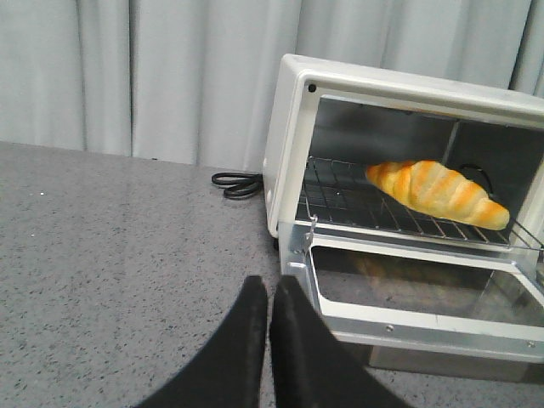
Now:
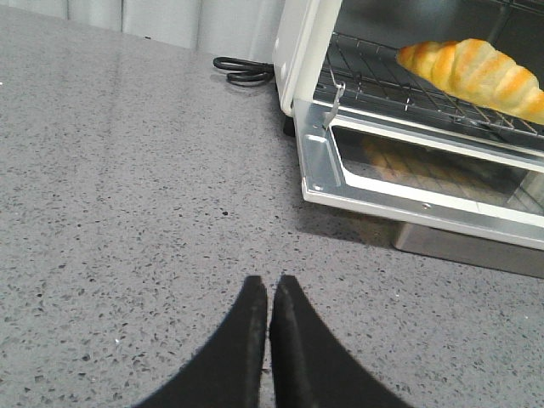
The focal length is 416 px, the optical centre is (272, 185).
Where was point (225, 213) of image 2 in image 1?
hidden
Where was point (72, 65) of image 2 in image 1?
[91, 202]
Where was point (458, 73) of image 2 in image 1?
[414, 193]
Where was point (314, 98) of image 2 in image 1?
[296, 219]
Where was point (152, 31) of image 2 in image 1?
[158, 151]
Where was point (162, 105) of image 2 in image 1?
[168, 235]
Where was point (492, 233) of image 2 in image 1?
[447, 348]
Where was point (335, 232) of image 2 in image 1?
hidden
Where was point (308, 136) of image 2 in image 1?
[290, 263]
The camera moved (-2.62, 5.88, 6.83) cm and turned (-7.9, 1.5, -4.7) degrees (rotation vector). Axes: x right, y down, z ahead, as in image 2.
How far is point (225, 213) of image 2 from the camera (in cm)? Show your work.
Match in image 1: hidden, so can't triangulate
Depth ≈ 27.7 cm
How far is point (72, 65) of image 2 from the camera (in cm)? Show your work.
Match in image 1: (91, 202)
Lens distortion: small
Corrected for the turn = (91, 202) rotated by (7.9, -1.5, 4.7) degrees = (78, 129)
Shift in y = 129 − 65 = 64 px
Pixels from centre = 129 − 185 = -56 px
Depth = (focal length × move down − pixels from centre × move ahead) ÷ shift = (416 × 5.88 − (-56) × 6.83) ÷ 64 = (2446.08 − (-382.48)) ÷ 64 = 2828.56 ÷ 64 = 44.2 cm
